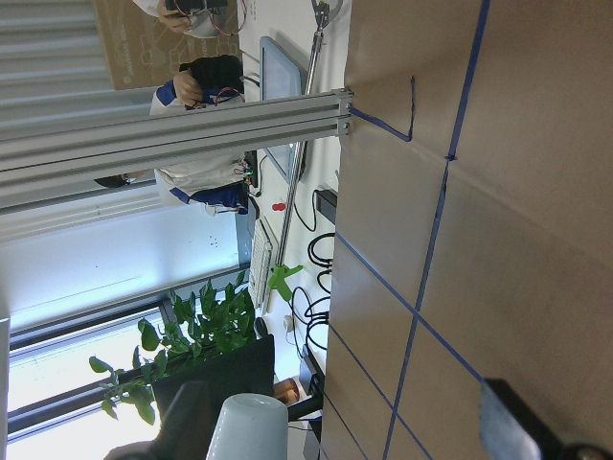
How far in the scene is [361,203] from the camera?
72.1 cm

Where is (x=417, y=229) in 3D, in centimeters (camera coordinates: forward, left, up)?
(60.9, -14.8, 0.1)

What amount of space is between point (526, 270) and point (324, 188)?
0.57 metres

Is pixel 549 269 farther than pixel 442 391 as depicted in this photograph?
No

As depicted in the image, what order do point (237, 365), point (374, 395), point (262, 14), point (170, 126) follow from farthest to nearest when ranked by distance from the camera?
point (237, 365)
point (262, 14)
point (374, 395)
point (170, 126)

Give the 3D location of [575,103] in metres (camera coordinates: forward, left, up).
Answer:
(0.374, -0.225, 0.107)

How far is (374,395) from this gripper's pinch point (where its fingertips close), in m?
0.75

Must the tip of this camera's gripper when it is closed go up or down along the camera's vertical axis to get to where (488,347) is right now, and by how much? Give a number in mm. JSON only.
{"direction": "down", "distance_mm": 85}

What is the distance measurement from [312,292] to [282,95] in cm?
51.3

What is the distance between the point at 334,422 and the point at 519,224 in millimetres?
805

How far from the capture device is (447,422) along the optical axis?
0.66 meters

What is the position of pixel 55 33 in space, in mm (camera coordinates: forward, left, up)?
(2825, 1616, 1257)

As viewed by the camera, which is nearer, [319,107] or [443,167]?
[443,167]

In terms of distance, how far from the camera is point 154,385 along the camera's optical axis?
3.388 ft

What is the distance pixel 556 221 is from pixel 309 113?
358 mm

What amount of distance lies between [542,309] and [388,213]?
26.1cm

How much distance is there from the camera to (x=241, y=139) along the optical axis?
1.998ft

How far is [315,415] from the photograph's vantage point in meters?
1.29

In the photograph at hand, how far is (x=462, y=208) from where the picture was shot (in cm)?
52.4

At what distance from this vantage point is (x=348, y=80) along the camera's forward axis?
2.189 feet

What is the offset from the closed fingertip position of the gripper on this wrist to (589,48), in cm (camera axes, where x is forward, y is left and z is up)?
(19.3, -21.3, 20.3)

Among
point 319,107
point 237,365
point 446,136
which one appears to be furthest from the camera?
point 237,365

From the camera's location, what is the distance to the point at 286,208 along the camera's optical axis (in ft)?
3.37

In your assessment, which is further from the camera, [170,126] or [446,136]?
[170,126]

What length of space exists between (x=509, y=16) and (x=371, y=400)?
70.8cm

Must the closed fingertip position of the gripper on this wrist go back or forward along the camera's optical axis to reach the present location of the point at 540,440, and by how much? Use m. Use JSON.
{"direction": "back", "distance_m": 0.051}

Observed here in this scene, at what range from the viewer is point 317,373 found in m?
1.27
